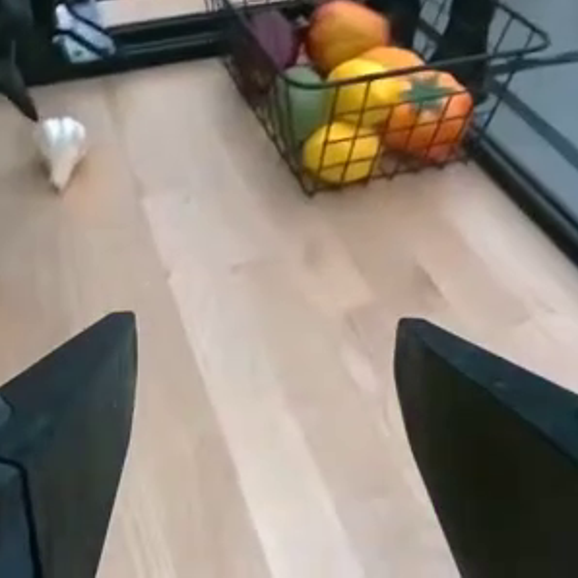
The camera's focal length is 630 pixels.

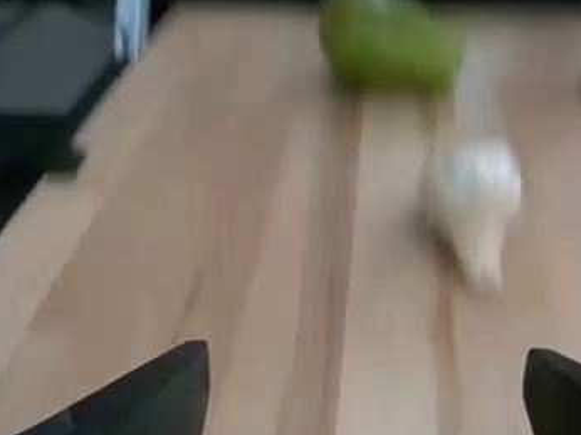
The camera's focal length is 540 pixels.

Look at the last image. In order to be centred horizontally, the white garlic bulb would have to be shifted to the left.
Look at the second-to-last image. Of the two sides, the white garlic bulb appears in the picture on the left.
